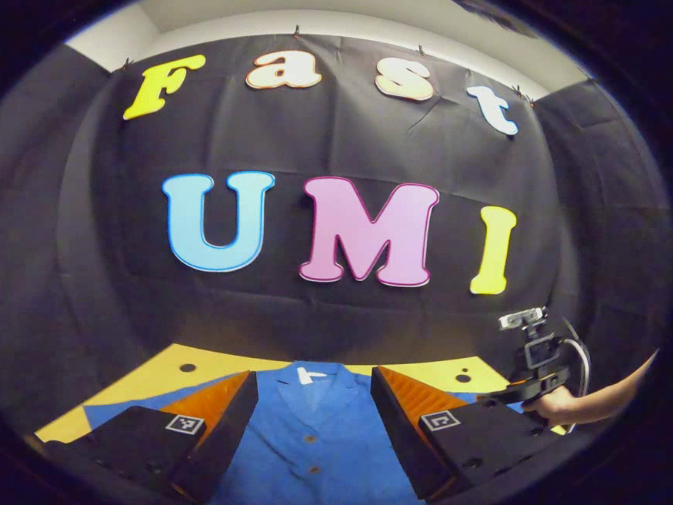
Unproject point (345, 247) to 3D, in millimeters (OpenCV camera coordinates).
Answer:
(23, -14, 609)

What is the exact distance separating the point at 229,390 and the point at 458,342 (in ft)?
2.593

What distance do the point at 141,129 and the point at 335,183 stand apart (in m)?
0.642

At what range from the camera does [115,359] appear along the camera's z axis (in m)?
0.509

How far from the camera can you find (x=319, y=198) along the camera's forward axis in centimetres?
58.4

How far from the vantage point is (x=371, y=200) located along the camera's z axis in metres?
0.593

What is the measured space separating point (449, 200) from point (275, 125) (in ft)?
1.660

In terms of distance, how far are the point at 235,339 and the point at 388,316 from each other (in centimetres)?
45.2

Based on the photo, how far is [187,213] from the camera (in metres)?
0.557

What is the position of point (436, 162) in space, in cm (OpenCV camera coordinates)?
(27.6, -27.5, 59.0)

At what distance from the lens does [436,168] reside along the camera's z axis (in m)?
0.593

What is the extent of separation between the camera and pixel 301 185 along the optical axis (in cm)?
57.7

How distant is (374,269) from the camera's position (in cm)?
63.4

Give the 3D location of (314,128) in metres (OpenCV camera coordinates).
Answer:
(-0.047, -0.358, 0.554)

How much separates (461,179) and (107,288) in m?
1.170

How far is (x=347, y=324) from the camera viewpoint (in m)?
0.663

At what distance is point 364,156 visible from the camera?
57.5cm

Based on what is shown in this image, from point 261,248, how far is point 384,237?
0.314 meters
